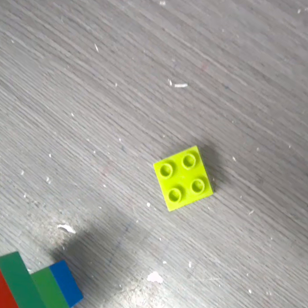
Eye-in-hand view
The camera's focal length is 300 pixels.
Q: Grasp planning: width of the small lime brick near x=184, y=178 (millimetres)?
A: 31 millimetres or so.
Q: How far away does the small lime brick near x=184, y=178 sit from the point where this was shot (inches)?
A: It's about 7.6 inches away.
